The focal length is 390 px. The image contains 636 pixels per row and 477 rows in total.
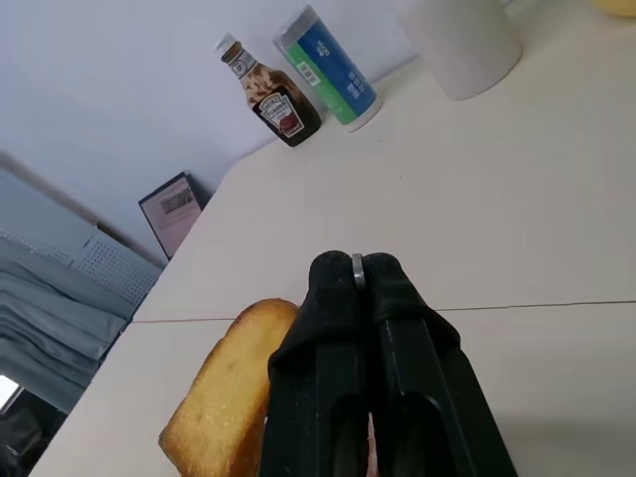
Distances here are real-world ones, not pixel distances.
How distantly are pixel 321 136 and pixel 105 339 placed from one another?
1137 millimetres

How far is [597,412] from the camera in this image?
15.7 centimetres

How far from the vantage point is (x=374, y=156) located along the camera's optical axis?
1.427ft

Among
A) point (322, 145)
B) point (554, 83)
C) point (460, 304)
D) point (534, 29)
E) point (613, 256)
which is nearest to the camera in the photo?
point (613, 256)

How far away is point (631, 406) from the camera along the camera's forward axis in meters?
0.151

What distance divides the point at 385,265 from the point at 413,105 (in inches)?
15.79

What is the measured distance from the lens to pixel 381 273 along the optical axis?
8.4cm

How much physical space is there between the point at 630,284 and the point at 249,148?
0.733 m

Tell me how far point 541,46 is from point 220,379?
0.399 m

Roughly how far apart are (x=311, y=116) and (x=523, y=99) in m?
0.346

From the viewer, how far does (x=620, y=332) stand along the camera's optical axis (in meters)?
0.169

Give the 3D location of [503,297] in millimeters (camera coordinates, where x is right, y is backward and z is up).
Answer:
(108, -219, -33)

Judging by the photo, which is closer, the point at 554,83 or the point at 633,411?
the point at 633,411

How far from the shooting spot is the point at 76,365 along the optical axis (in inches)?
50.81

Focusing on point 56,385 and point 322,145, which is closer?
point 322,145

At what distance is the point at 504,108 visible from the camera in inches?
12.83

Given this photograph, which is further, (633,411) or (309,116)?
(309,116)

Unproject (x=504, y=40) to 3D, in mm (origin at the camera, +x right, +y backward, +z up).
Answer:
(169, -338, 175)

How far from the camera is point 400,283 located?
0.079 meters

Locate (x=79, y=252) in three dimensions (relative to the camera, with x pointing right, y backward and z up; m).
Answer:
(-0.844, -1.415, -0.049)

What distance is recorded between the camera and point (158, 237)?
124.1cm

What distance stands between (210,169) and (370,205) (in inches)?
25.48

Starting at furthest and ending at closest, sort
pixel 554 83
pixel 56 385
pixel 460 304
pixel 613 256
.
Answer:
pixel 56 385, pixel 554 83, pixel 460 304, pixel 613 256
